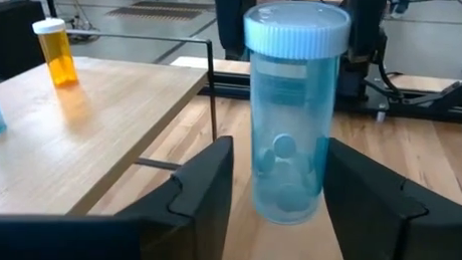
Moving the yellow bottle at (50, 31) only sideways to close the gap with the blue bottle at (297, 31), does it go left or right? right
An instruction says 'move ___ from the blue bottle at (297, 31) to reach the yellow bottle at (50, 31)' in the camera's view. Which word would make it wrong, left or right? right
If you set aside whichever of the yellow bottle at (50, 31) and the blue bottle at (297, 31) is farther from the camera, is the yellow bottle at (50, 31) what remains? no
